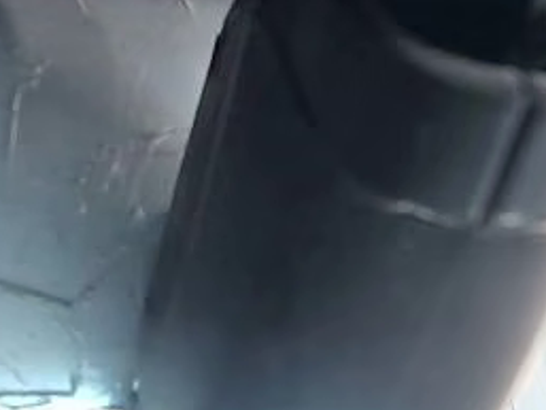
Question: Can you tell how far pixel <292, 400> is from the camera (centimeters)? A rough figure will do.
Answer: 6 cm

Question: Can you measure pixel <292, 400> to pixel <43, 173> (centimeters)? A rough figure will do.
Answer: 4 cm

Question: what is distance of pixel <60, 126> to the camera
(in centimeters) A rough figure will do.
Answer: 7 cm

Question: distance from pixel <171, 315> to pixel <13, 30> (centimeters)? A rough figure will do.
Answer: 4 cm

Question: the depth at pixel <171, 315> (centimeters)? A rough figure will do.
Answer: 7 cm

